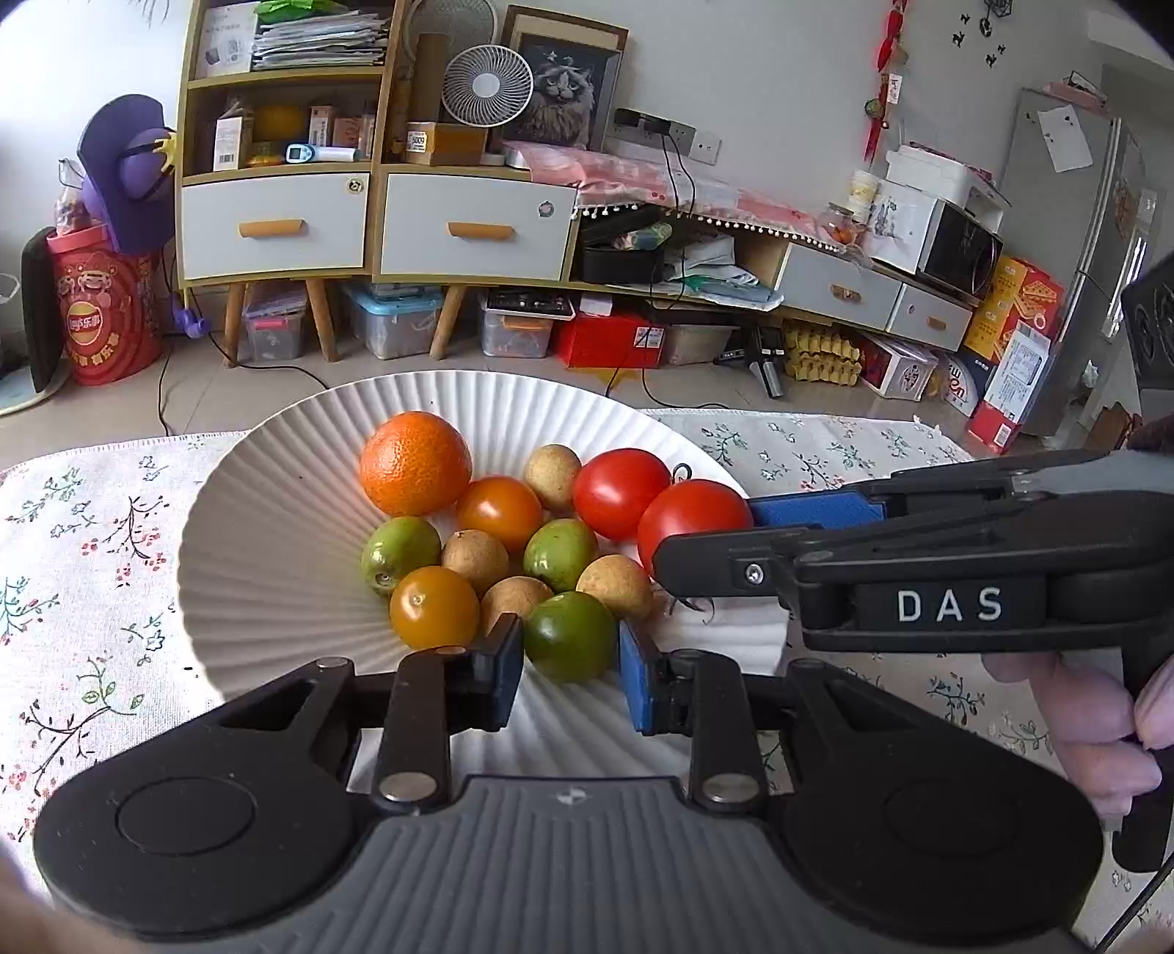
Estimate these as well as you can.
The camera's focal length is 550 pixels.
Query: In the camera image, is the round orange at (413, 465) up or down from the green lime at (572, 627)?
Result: up
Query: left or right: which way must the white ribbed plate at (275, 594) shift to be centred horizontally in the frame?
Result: right
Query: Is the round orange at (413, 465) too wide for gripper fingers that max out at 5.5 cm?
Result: No
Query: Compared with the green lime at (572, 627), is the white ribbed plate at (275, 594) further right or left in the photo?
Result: left
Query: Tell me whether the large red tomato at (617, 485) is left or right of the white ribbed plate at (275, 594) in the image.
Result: right
